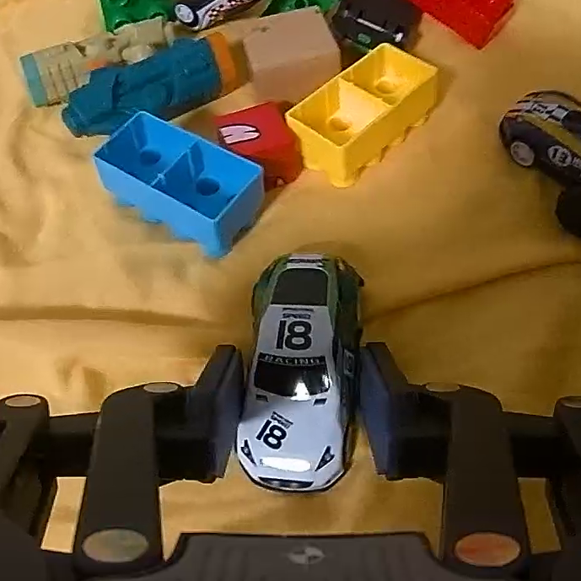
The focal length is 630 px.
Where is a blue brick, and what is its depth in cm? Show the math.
Location: (185, 184)
Endpoints: (109, 137), (252, 221)
Apparent span = sqrt((252 - 109)**2 + (221 - 137)**2) = 166 px
Physical span ~ 5.2 cm
Distance = focal length * physical span / apparent span = 630 * 5.2 / 166 = 19.7 cm
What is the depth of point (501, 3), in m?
0.225
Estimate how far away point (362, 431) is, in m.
0.147
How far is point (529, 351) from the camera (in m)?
0.160
